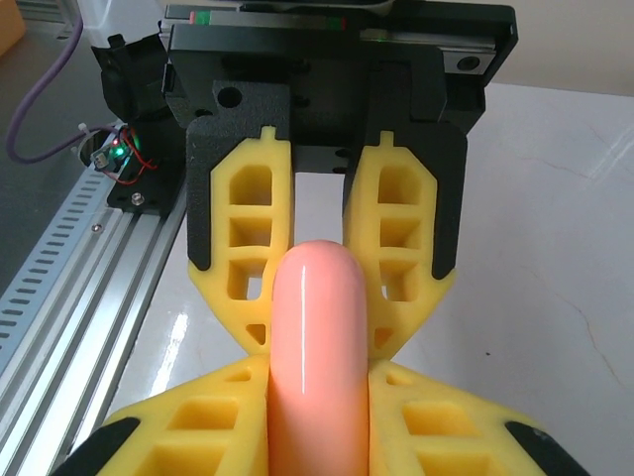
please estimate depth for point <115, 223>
approx. 16.1 in

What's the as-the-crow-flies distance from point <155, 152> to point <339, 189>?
approx. 8.4 in

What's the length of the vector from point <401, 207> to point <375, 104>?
approx. 1.1 in

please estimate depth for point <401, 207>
approx. 3.9 in

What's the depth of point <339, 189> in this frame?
approx. 17.9 in

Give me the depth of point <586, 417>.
approx. 12.4 in

